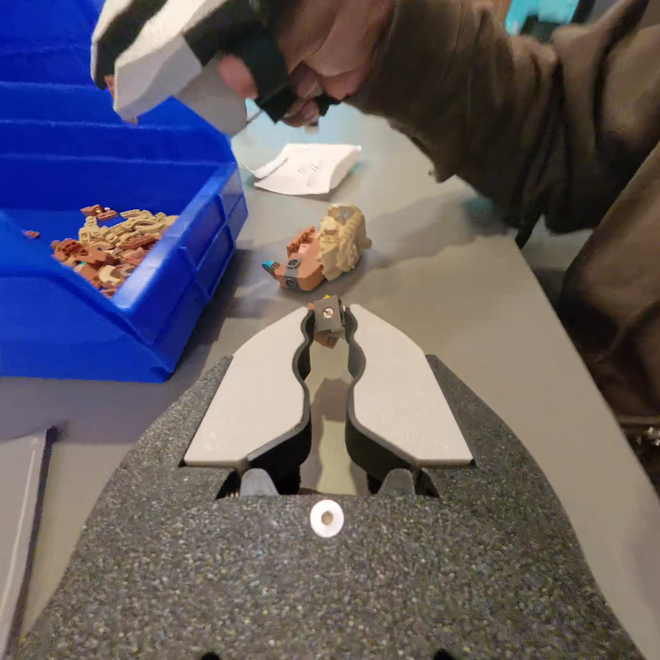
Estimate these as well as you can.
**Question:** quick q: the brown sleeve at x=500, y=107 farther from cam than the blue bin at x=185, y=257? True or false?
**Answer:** true

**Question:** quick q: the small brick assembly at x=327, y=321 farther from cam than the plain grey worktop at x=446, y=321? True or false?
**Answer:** false

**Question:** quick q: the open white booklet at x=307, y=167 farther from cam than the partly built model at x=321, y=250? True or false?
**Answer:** true

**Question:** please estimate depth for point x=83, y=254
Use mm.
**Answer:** 224

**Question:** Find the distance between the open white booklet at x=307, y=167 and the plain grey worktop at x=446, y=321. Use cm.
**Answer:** 35.1

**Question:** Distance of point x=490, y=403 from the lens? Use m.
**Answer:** 0.189

